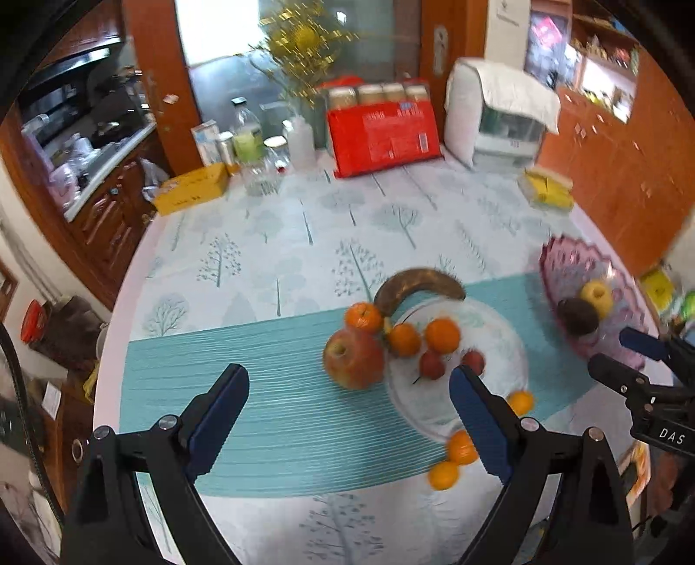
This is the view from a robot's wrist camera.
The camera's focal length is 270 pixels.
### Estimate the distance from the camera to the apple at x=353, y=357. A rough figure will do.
264 millimeters

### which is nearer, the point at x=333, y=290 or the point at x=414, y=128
the point at x=333, y=290

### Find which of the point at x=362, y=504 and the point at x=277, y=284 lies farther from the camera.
the point at x=277, y=284

